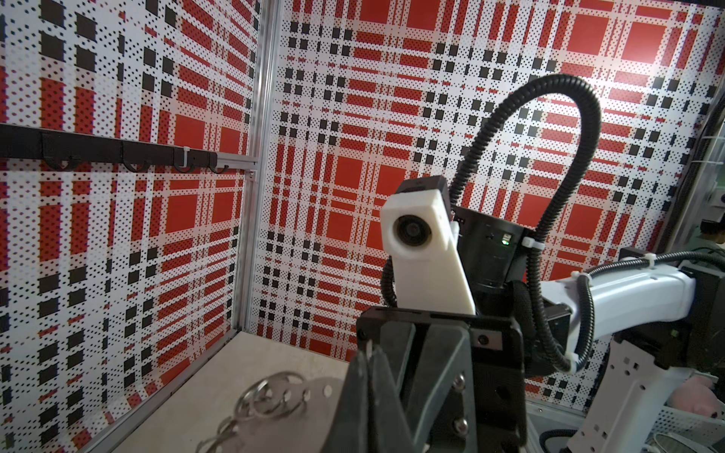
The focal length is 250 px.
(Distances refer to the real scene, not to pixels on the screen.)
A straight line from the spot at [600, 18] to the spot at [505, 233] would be 67.7 centimeters long.
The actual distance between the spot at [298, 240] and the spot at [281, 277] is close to 12.3 centimeters.
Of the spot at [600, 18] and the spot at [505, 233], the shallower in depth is the spot at [505, 233].
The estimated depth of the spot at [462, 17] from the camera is 58.3 centimeters.
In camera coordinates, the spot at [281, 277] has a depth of 75.9 centimeters.
